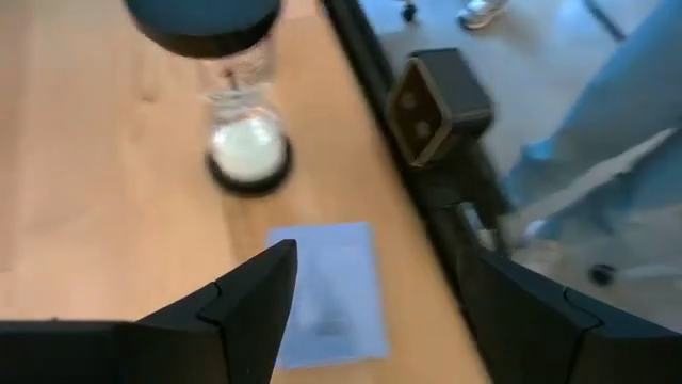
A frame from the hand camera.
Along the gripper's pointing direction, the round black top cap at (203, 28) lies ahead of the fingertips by 1.0 cm.
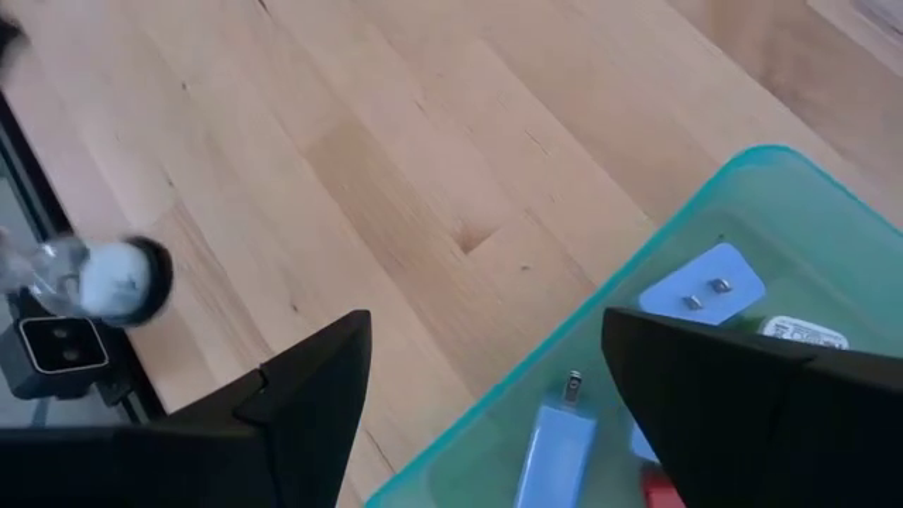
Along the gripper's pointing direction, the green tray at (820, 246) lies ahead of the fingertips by 12.6 cm.
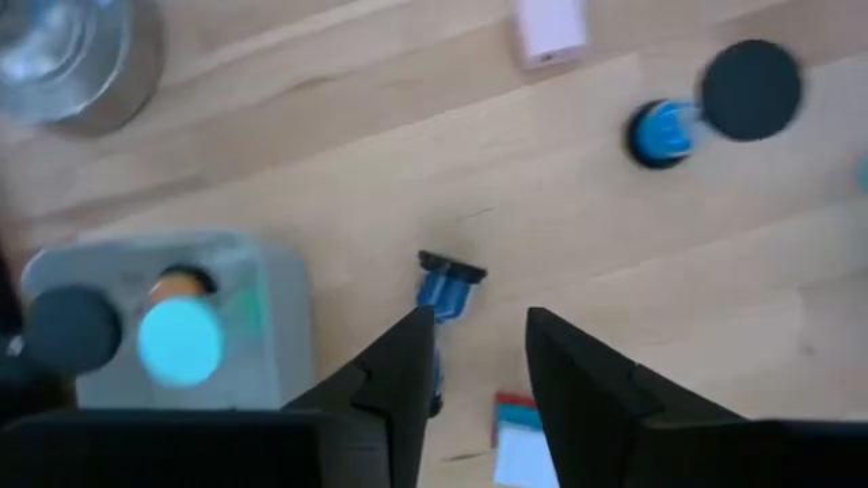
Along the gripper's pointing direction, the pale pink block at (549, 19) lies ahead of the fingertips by 21.3 cm.
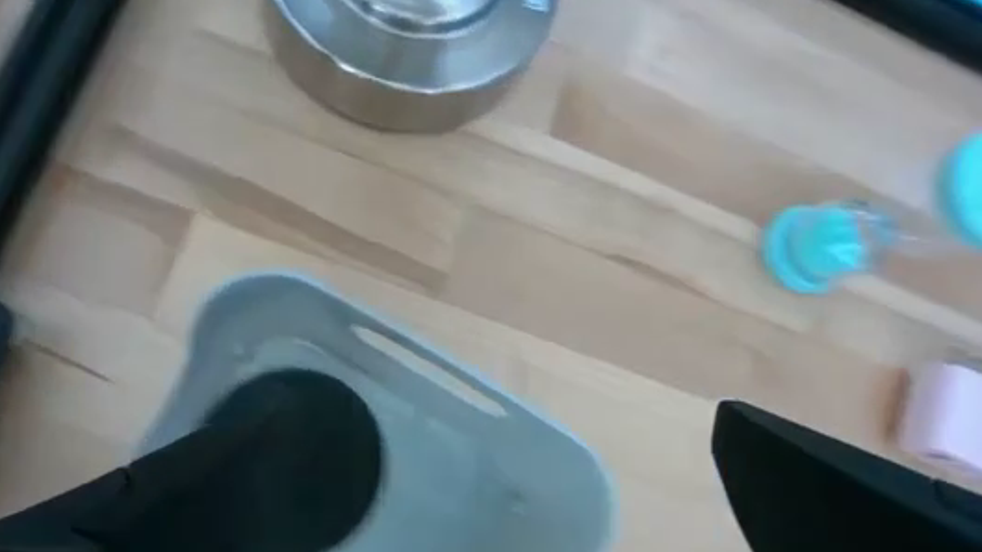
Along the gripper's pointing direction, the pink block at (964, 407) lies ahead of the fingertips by 15.8 cm.
